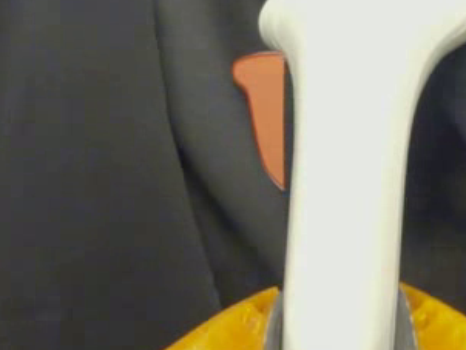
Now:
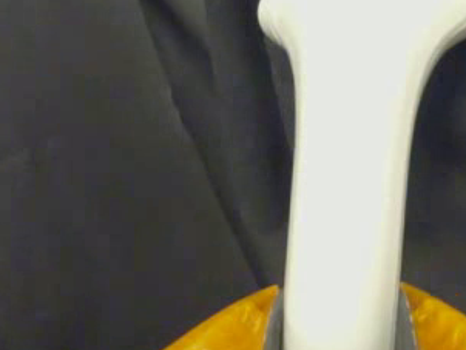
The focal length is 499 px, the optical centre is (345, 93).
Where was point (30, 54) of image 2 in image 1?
[73, 227]
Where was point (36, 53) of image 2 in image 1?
[79, 226]
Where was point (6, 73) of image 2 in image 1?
[48, 242]
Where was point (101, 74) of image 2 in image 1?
[143, 251]
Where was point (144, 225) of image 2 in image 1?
out of view
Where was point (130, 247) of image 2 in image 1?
out of view
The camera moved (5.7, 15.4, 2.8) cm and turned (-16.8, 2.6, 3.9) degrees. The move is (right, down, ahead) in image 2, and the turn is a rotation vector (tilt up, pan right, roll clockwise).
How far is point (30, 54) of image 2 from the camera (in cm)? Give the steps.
Same point in image 1: (73, 227)
Lens distortion: too large to triangulate
Depth by eye ≈ 73.5 cm
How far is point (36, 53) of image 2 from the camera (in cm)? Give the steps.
Same point in image 1: (79, 226)
Lens distortion: too large to triangulate
Depth by eye ≈ 74.5 cm
